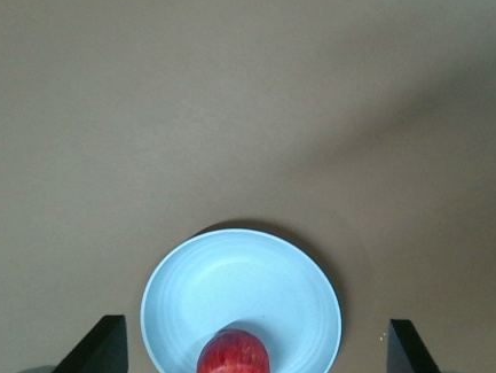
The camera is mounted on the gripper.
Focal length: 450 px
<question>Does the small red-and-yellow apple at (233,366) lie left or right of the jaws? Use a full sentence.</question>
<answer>Relative to the gripper, the small red-and-yellow apple at (233,366) is on the left.</answer>
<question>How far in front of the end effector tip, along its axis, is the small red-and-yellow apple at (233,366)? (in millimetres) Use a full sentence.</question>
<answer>Measured along the approach axis, the fingertips are short of the small red-and-yellow apple at (233,366) by 232 millimetres.</answer>
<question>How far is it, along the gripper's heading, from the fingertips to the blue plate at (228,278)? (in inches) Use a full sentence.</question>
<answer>Looking down the gripper's axis, the fingertips are behind the blue plate at (228,278) by 11.0 inches.</answer>
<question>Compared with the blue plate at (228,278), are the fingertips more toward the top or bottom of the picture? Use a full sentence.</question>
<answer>The fingertips are nearer the bottom of the picture than the blue plate at (228,278).</answer>
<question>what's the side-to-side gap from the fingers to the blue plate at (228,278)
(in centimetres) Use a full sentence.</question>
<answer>The lateral offset of the blue plate at (228,278) from the gripper fingertips is 4.9 centimetres left.</answer>
